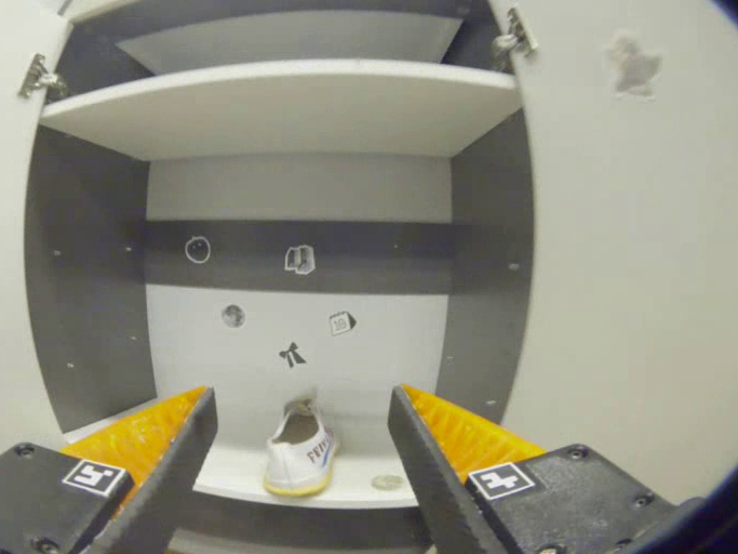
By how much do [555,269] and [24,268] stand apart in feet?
1.58

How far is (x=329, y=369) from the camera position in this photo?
53.3 centimetres

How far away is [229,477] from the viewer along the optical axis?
308 mm

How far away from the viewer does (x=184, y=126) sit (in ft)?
1.07

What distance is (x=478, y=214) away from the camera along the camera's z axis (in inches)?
16.15

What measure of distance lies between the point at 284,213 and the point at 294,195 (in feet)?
0.12

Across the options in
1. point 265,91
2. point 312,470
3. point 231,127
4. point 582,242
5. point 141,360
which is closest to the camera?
point 582,242

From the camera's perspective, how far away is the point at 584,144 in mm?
178

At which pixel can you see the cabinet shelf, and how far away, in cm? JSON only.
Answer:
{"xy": [246, 479], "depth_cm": 31.0}

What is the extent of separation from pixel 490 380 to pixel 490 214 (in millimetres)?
204

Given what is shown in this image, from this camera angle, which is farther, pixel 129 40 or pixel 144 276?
pixel 144 276

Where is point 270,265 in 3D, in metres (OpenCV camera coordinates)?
(-0.150, -0.019, 0.511)

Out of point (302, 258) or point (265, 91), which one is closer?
point (265, 91)

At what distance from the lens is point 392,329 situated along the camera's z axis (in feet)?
1.76

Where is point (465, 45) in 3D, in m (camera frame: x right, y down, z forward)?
(0.140, -0.318, 0.328)

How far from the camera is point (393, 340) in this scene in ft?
1.76

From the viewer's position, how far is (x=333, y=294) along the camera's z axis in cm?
52.4

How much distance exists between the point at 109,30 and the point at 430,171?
0.53 meters
